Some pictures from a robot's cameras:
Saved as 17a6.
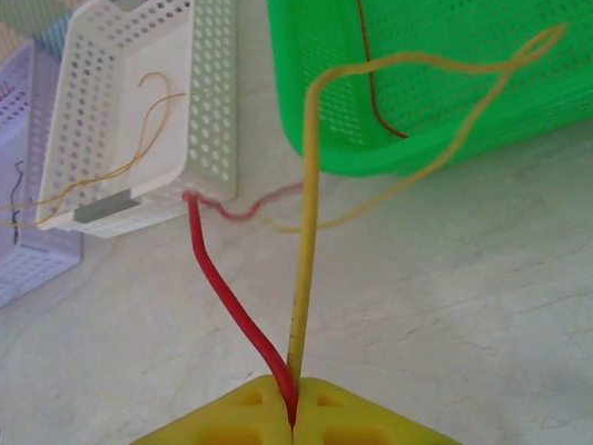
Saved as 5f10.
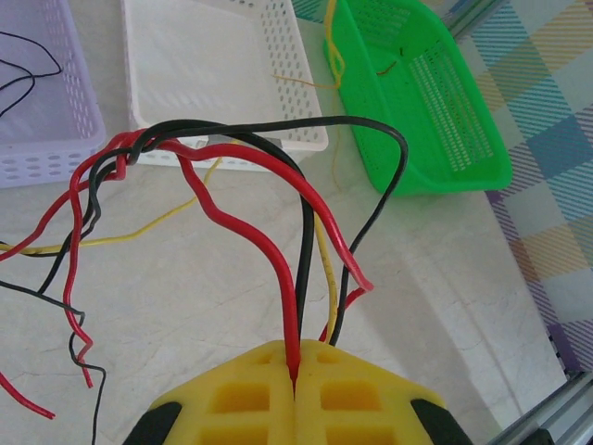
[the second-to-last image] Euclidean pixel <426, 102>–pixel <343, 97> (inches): 2.6
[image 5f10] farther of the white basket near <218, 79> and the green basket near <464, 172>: green basket
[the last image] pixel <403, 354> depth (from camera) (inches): 18.2
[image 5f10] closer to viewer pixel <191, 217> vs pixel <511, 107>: pixel <191, 217>
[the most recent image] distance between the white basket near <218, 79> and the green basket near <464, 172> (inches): 17.3
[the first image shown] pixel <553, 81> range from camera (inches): 8.5
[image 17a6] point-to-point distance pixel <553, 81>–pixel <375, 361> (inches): 8.1
